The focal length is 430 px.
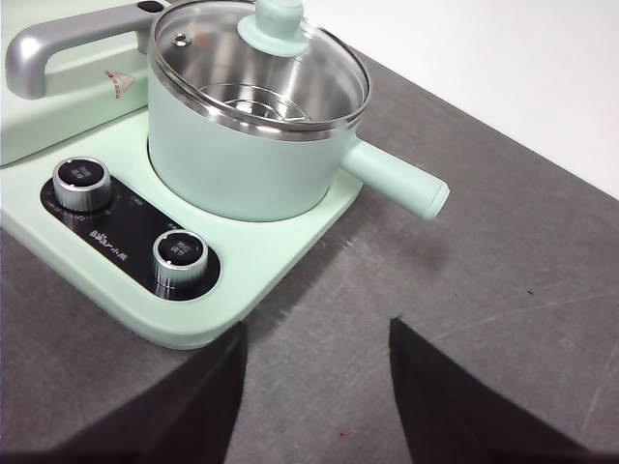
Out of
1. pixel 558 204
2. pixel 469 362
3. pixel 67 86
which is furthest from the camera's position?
pixel 558 204

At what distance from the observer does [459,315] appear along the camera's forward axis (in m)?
0.400

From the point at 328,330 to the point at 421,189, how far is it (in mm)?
133

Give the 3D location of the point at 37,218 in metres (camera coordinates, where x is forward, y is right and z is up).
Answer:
(0.275, -0.175, 0.007)

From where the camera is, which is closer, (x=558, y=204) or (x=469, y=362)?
(x=469, y=362)

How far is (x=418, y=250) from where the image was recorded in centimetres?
43.9

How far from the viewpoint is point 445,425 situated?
8.2cm

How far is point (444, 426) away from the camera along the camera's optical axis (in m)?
0.082

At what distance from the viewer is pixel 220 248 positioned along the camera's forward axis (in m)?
0.301

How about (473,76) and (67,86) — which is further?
(473,76)

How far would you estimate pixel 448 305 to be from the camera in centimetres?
40.3

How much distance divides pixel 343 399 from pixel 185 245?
0.158 metres

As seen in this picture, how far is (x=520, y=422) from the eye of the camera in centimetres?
7.3

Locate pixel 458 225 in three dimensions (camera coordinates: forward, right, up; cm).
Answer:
(48.5, 15.7, 0.5)

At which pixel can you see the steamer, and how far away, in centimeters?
(243, 165), 28.5 centimeters

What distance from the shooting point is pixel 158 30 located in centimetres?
29.7

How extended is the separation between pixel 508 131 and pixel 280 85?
1.439 feet

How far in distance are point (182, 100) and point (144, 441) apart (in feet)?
0.779
